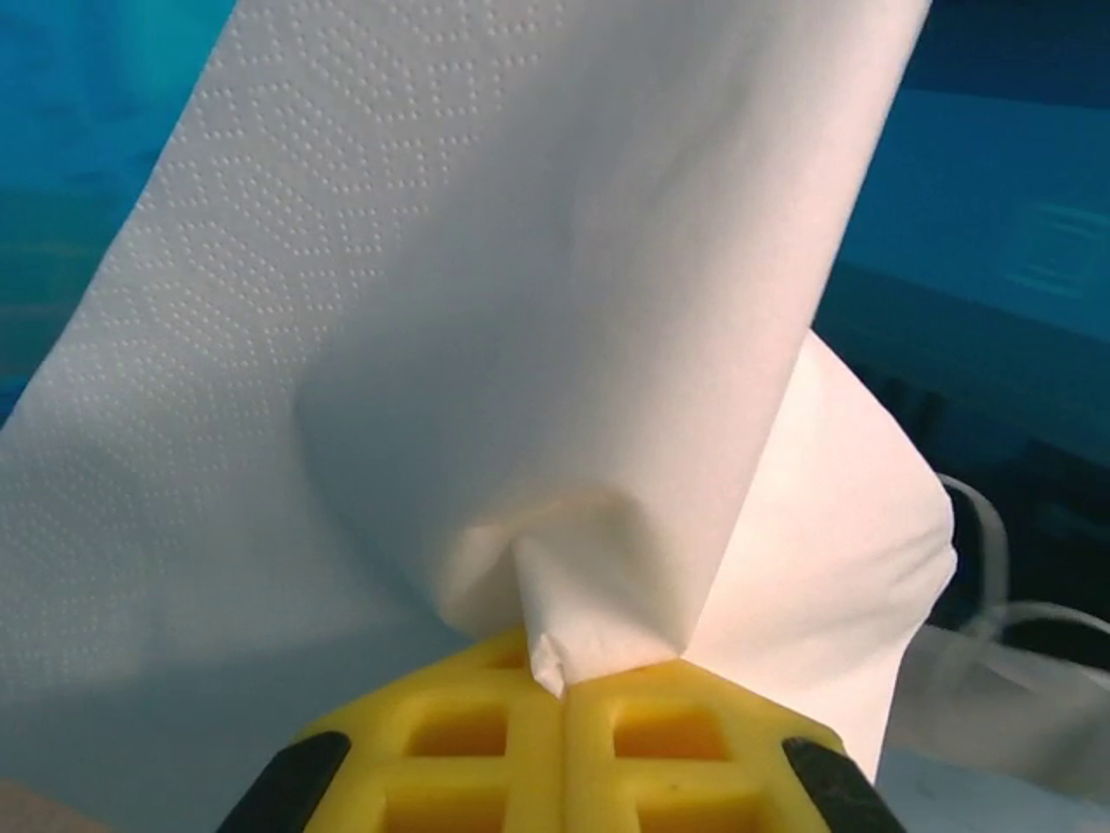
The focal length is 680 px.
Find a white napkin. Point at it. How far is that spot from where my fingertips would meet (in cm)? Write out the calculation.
Where the fingertips would meet: at (564, 663), depth: about 9.3 cm
White napkin: at (457, 287), depth: about 8.7 cm
Ahead = object depth - fingertip depth = 8.7 - 9.3 = -0.6 cm
Right of the fingertips: about -1.4 cm
Down from the fingertips: about -5.1 cm
Total distance = sqrt(ahead^2 + right^2 + down^2) = sqrt((-0.6)^2 + (-1.4)^2 + (-5.1)^2) = 5.3 cm
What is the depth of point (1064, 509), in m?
0.665
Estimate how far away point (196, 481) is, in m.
0.089
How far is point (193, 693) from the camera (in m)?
0.090
